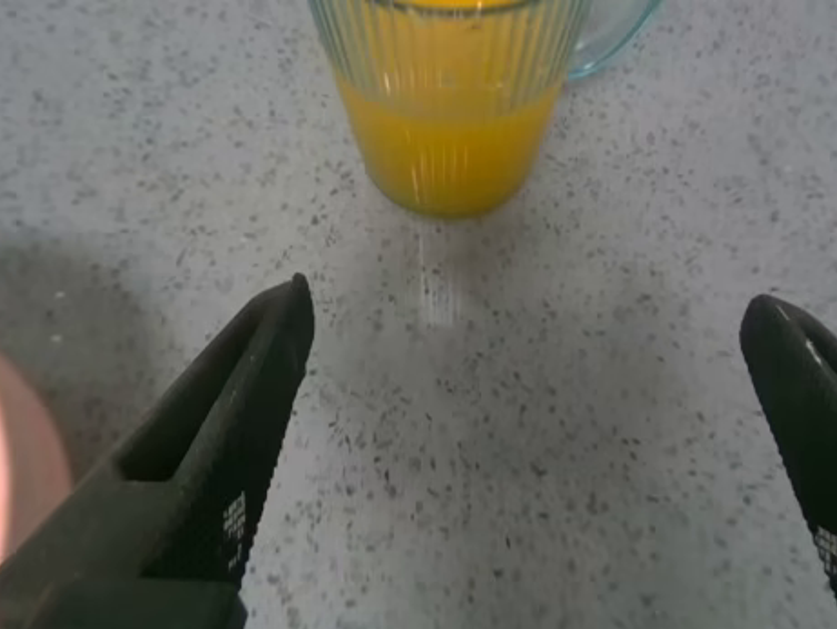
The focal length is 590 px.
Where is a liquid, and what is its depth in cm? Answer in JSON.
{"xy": [447, 79], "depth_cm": 15.0}
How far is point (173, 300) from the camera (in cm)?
21.4
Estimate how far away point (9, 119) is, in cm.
23.4
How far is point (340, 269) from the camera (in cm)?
22.2
